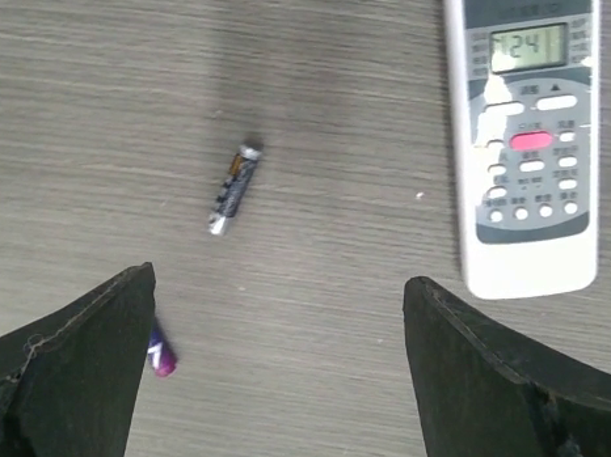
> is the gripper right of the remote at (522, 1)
No.
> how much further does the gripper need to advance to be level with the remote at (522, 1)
110mm.
